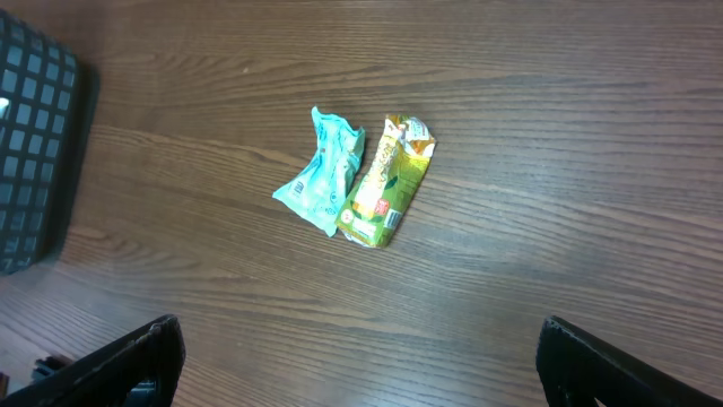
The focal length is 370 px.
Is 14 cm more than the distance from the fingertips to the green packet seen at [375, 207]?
no
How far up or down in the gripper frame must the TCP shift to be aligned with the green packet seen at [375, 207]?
8.7 cm down
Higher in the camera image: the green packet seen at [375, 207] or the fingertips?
the green packet seen at [375, 207]
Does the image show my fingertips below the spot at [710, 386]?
no
